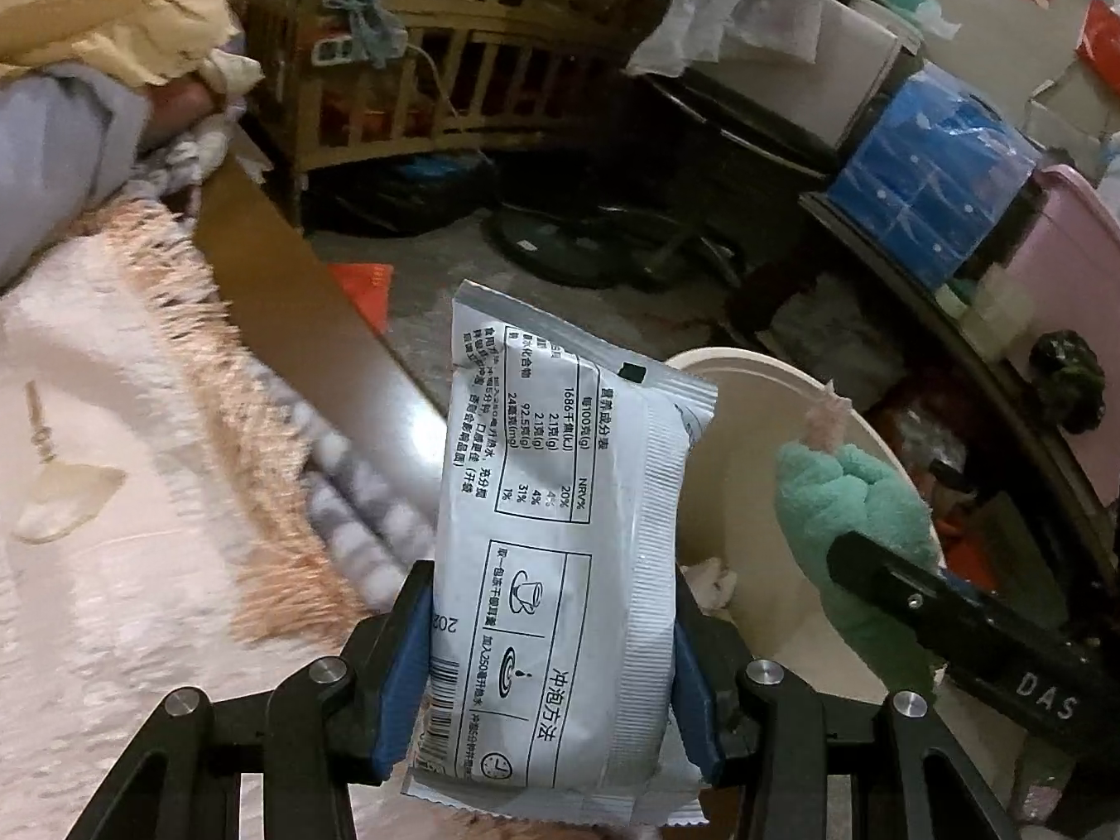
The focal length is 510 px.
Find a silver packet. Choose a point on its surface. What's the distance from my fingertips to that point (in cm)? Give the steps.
Where the fingertips would meet: at (543, 584), depth ≈ 13.1 cm
Silver packet: at (565, 566), depth ≈ 9.8 cm
Forward = object depth - fingertip depth = 9.8 - 13.1 = -3.3 cm
Right of the fingertips ≈ 0.4 cm
Down from the fingertips ≈ -1.2 cm
Total distance = √(forward² + right² + down²) = √((-3.3)² + 0.4² + (-1.2)²) = 3.5 cm
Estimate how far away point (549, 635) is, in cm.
9.5
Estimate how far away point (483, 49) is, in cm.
77.6
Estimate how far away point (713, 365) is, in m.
0.318
